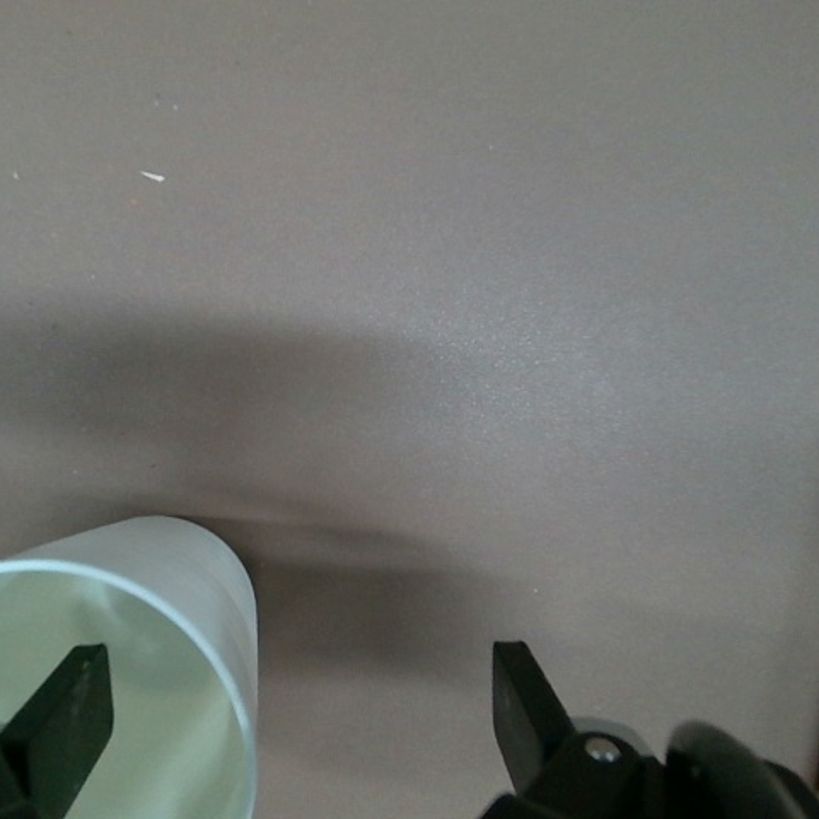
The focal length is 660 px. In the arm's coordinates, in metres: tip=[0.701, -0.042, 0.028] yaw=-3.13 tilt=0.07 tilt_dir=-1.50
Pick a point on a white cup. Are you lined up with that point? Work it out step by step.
White cup: pixel (156, 589)
Going straight down, the gripper lands at: (305, 612)
Offset right in the image: about -0.023 m
Offset up in the image: about 0.031 m
Image right, in the arm's axes = (cos(yaw), sin(yaw)) = (cos(-3.13), sin(-3.13)) = (-1.000, -0.012)
Image up, in the arm's axes = (-sin(yaw), cos(yaw)) = (0.012, -1.000)
Move = offset right * image right + offset up * image up = -0.023 * (-1.000, -0.012) + 0.031 * (0.012, -1.000) = (0.023, -0.031) m
Target = tip + move = (0.701, -0.042) + (0.023, -0.031) = (0.724, -0.073) m
Length of the move = sqrt(0.023^2 + (-0.031)^2) = 0.039 m
Lined up (within 0.02 m)? 0.039 >= 0.02, so no
